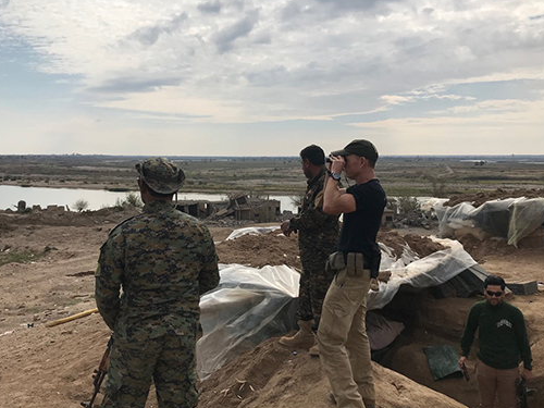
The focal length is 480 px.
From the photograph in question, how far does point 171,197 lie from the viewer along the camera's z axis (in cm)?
274

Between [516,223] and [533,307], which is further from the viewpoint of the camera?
[516,223]

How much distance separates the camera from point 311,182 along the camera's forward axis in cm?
400

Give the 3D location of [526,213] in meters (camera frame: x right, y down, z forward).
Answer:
(5.11, 0.20, 9.71)

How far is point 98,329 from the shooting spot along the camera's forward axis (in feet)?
21.3

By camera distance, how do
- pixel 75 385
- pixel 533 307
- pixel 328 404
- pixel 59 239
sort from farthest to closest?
1. pixel 59 239
2. pixel 533 307
3. pixel 75 385
4. pixel 328 404

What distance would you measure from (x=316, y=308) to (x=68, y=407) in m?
2.60

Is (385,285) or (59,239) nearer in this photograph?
(385,285)

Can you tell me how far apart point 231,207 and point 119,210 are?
4940mm

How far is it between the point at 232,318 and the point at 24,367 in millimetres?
2610

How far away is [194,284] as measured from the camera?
2.76 meters

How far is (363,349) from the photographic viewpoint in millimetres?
3249

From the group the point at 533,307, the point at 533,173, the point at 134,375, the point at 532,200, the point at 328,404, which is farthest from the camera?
the point at 533,173

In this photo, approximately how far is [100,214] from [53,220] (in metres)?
1.84

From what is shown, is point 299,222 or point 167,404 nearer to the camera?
point 167,404

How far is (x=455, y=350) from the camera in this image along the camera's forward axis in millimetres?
5456

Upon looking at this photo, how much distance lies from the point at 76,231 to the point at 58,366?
1217 cm

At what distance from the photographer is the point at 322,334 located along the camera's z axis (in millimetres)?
2979

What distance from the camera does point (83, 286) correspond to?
9817mm

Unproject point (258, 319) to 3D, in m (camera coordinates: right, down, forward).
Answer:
(-0.14, 1.17, 4.86)

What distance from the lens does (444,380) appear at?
17.1 feet

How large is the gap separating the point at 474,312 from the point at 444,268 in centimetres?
152

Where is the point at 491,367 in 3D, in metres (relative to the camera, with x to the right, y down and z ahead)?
(1.92, 1.43, 4.22)
